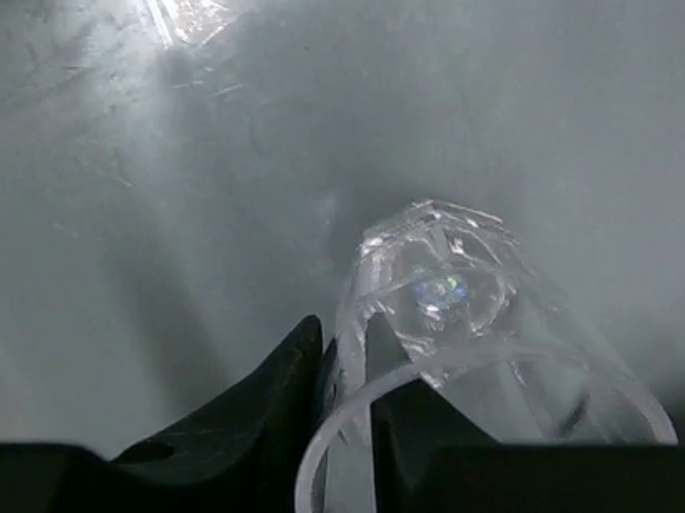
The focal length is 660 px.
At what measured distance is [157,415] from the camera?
0.191 meters

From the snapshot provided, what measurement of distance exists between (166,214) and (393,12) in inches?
3.11

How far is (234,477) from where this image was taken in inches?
2.49

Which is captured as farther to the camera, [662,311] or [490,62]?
[662,311]

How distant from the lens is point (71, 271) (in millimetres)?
176

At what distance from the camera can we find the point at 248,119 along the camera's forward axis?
170 millimetres

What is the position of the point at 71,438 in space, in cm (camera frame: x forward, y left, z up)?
(18.9, 7.7, -5.2)

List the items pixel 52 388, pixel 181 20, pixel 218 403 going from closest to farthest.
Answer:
pixel 218 403 < pixel 181 20 < pixel 52 388

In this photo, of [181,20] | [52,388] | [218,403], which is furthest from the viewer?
[52,388]

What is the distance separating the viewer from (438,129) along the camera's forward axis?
17.7 cm

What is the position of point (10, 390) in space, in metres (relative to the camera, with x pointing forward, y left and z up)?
(0.183, 0.091, -0.037)

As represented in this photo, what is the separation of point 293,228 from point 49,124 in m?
0.066

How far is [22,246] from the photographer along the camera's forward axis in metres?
0.173

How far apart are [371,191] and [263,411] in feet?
0.327

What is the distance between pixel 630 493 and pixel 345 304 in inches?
6.05

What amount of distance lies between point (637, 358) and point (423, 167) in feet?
0.310

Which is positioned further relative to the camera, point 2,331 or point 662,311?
point 662,311

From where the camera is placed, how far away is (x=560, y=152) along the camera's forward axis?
18.2 centimetres

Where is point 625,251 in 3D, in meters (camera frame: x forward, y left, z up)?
(0.193, -0.085, 0.002)

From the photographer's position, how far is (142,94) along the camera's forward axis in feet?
0.543

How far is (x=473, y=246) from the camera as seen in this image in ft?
0.610

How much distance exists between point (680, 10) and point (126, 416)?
19.2cm

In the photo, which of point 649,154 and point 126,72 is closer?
point 126,72
